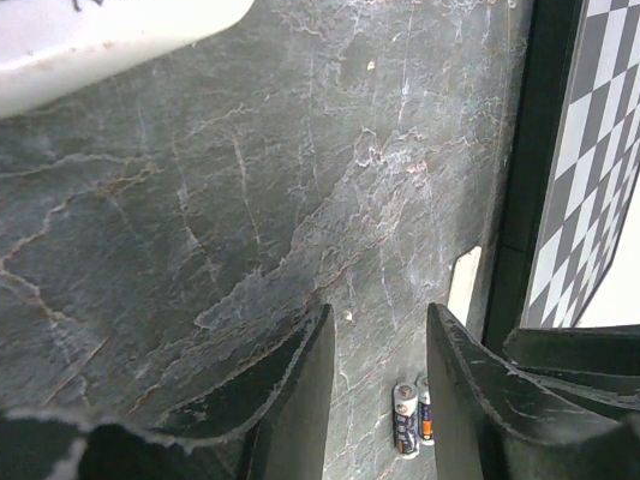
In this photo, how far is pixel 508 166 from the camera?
236 mm

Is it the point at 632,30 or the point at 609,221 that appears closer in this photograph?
the point at 632,30

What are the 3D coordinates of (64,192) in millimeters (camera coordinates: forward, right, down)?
(86, -39, -7)

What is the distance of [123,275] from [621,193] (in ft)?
1.412

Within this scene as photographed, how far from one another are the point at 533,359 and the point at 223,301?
0.162 m

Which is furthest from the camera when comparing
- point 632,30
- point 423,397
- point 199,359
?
point 632,30

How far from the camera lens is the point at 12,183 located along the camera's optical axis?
0.080m

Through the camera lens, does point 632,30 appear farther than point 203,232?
Yes

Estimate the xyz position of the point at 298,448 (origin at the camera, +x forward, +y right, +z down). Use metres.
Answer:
(0.089, -0.004, 0.036)

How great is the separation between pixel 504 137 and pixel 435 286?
7.4cm

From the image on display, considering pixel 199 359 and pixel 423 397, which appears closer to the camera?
pixel 199 359

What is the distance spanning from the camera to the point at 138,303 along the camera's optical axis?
0.337ft

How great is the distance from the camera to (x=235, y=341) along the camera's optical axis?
0.127m

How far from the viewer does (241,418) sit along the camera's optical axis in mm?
75

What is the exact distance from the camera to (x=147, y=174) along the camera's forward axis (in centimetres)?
9.6

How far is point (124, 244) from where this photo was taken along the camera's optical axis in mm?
96

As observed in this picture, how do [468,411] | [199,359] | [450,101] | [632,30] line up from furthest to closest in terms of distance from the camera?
[632,30], [450,101], [199,359], [468,411]

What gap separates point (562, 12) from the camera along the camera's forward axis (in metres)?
0.194

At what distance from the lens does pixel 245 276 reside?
123 millimetres

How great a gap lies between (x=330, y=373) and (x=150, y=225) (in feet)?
0.215

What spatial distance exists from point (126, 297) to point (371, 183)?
0.253ft

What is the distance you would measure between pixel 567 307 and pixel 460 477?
330 millimetres

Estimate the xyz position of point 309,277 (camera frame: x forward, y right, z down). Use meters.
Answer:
(0.142, -0.003, 0.010)
